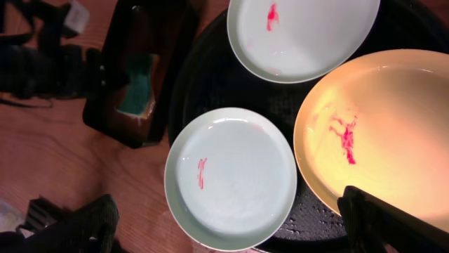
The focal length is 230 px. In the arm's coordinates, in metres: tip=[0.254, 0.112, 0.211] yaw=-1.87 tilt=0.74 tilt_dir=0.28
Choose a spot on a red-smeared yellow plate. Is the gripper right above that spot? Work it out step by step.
Red-smeared yellow plate: pixel (379, 120)
Going straight down, the gripper lands at: (297, 181)
Offset right in the image ~ 0.088 m
Offset up in the image ~ 0.068 m
Image right, in the arm's axes = (cos(yaw), sin(yaw)) = (cos(-1.87), sin(-1.87)) = (-0.295, -0.956)
Image up, in the arm's axes = (-sin(yaw), cos(yaw)) = (0.956, -0.295)
Move = offset right * image right + offset up * image up = 0.088 * (-0.295, -0.956) + 0.068 * (0.956, -0.295) = (0.039, -0.104) m
Goal = tip + move = (0.254, 0.112) + (0.039, -0.104) = (0.293, 0.008) m
Distance to move = sqrt(0.039**2 + (-0.104)**2) = 0.111 m
Lined up (within 0.02 m)? 0.111 >= 0.02, so no
